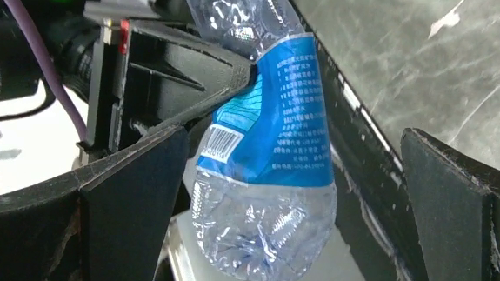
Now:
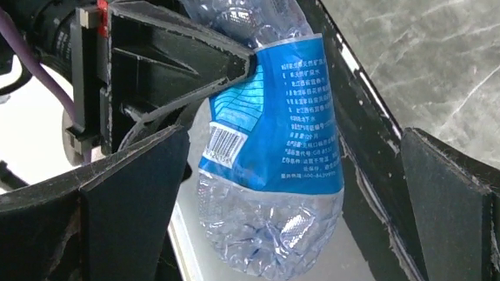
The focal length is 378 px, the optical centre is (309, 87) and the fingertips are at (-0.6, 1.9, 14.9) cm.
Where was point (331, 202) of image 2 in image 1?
[322, 199]
